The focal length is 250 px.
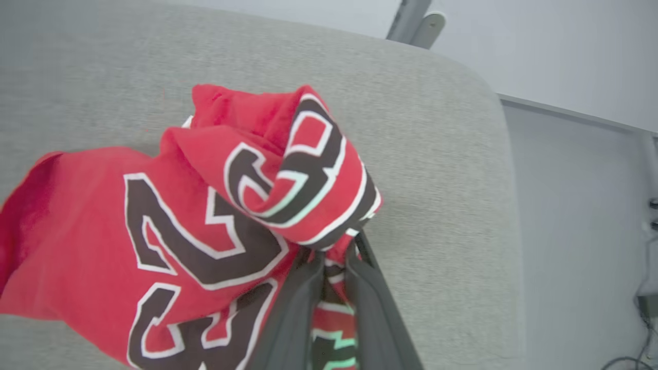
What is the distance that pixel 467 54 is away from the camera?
548 millimetres

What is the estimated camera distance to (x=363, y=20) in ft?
1.393

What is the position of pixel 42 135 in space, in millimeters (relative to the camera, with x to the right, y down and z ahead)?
(-234, -41, 198)

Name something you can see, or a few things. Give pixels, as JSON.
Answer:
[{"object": "garment", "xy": [170, 216]}]

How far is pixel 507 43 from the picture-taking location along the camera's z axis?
0.523 meters

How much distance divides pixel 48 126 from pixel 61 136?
2.0cm

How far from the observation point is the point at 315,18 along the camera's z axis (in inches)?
16.27

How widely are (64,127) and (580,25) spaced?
0.813m

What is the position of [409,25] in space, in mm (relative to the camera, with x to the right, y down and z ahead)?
(149, -293, 462)

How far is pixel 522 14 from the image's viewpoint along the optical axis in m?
0.457

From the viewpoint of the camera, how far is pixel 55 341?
0.167m

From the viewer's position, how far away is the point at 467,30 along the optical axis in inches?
19.35

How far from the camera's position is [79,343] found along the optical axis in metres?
0.169
